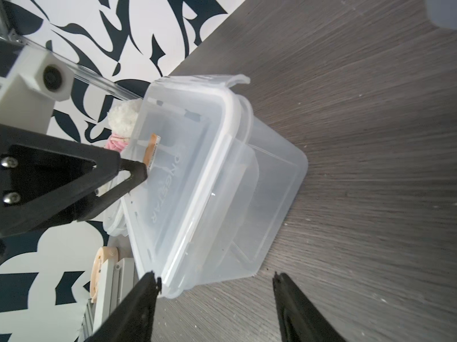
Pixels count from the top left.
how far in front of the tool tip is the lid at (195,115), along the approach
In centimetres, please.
Estimated 7.7 centimetres.
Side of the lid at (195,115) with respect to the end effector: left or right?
Pretty sure it's left.
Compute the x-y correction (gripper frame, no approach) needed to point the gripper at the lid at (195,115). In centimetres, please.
Move the gripper 2.0 centimetres to the left and 6.0 centimetres up.
